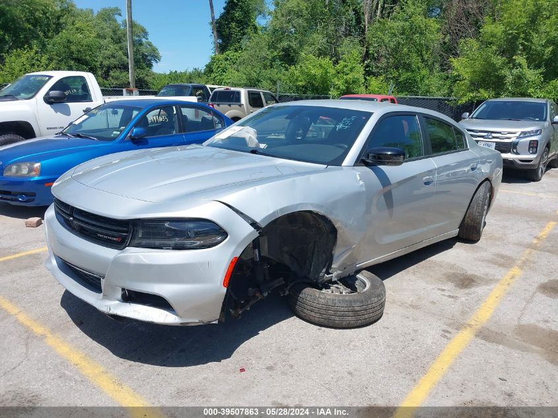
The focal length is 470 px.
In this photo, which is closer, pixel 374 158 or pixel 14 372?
pixel 14 372

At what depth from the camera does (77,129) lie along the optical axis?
289 inches

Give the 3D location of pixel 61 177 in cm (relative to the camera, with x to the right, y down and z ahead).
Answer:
(-177, -25, 386)

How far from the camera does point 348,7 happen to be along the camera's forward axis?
94.6 ft

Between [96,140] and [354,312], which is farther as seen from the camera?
[96,140]

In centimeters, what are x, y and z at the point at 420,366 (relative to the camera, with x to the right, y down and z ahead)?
(98, 109, 328)

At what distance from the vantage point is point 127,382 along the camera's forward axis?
2934 millimetres

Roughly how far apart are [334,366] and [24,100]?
7.97 meters

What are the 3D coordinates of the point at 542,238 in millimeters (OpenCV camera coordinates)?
(3561, 393, 6418)

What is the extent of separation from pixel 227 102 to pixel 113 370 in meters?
15.3

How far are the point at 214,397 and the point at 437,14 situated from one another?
33.7 meters

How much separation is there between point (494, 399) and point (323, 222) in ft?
5.23

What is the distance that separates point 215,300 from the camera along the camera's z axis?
2.91 metres

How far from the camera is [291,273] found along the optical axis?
12.4ft

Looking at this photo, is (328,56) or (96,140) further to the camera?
(328,56)

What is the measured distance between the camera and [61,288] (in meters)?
4.20

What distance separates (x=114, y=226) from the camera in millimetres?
2949

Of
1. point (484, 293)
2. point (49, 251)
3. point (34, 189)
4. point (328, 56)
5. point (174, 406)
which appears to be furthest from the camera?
point (328, 56)

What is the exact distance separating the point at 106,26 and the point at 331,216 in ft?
194

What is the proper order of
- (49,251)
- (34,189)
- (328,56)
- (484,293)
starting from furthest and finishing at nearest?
1. (328,56)
2. (34,189)
3. (484,293)
4. (49,251)

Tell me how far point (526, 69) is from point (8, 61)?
70.8ft

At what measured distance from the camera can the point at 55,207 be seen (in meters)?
3.58

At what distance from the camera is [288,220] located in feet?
11.8
